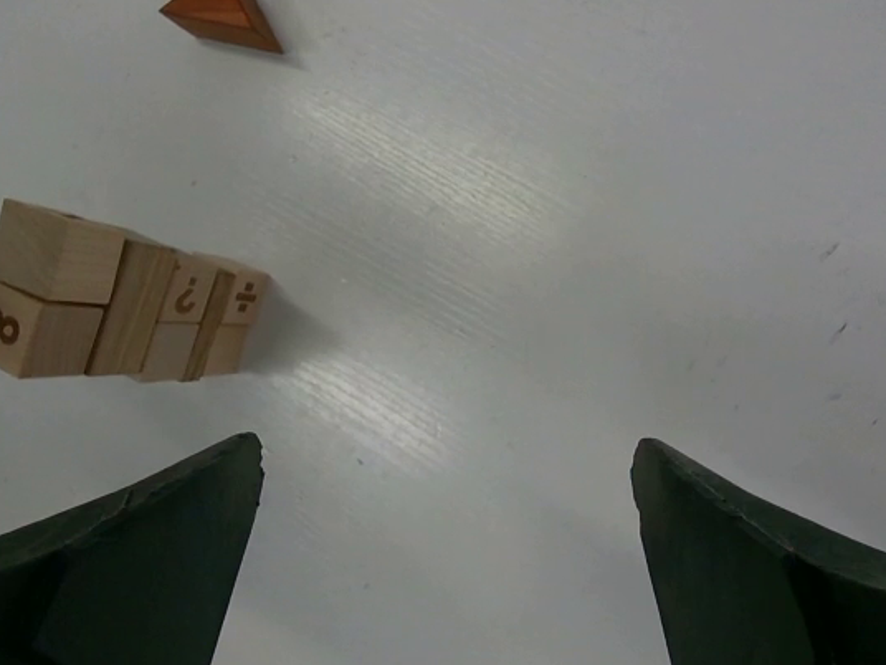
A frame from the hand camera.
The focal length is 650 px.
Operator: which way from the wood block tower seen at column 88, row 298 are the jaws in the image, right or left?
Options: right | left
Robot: right
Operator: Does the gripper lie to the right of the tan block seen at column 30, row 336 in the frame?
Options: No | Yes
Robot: Yes
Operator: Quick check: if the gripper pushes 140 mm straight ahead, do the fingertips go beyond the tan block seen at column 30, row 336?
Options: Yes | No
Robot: Yes
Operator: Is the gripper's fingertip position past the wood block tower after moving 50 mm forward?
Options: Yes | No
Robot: No
